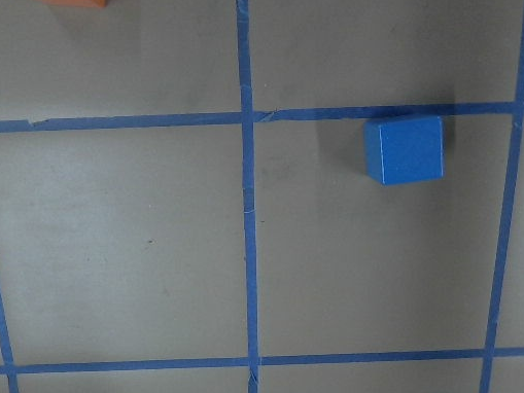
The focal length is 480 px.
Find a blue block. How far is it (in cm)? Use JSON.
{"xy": [403, 145], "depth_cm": 37.4}
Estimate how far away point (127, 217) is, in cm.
43.9
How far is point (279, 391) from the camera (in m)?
0.49
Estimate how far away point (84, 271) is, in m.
0.45
